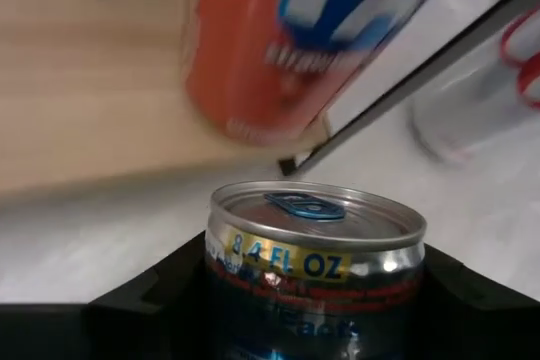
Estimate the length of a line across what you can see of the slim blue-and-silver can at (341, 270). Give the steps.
Actual size: about 4.8 cm
Opposite edges: (207, 270), (422, 270)
Apparent size = 422 - 207 = 215 px
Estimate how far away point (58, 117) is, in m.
0.116
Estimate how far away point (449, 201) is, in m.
0.224
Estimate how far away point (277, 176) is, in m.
0.189
